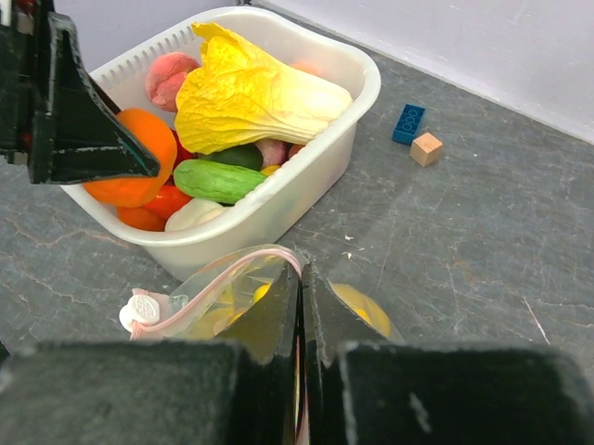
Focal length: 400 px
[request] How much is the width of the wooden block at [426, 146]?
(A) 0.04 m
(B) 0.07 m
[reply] (A)
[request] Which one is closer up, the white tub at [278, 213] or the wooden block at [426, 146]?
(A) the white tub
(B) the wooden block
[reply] (A)
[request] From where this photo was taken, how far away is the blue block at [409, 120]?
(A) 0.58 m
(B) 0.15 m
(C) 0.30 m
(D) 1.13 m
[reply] (A)
